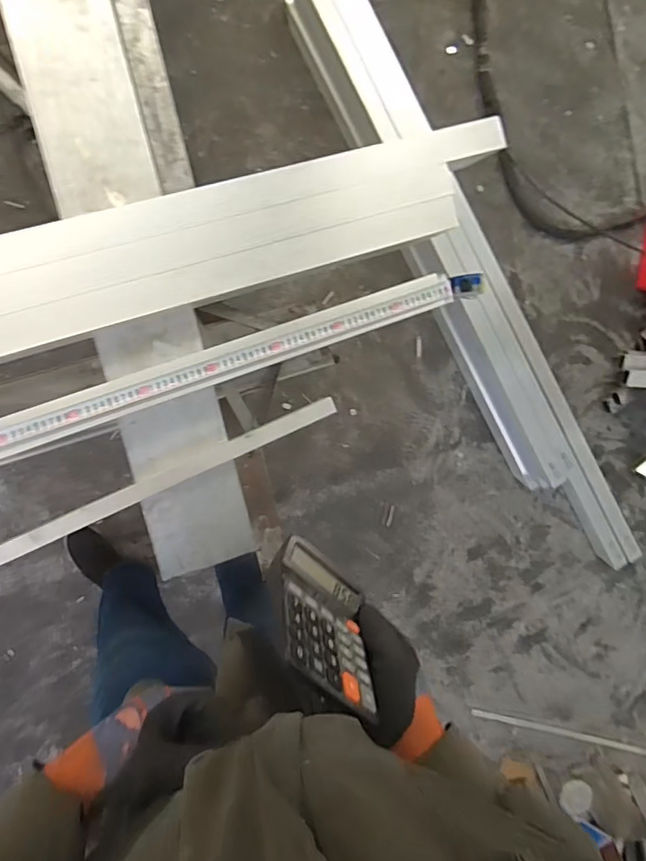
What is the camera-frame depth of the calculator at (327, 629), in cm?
46.6
